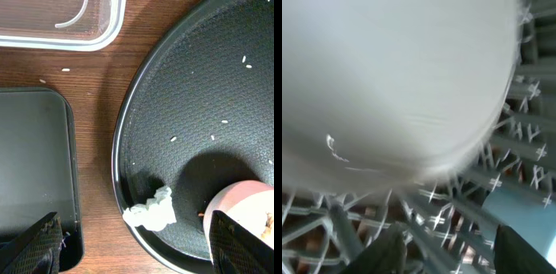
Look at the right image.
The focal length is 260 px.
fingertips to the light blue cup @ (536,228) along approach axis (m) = 0.118
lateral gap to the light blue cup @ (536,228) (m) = right 0.081
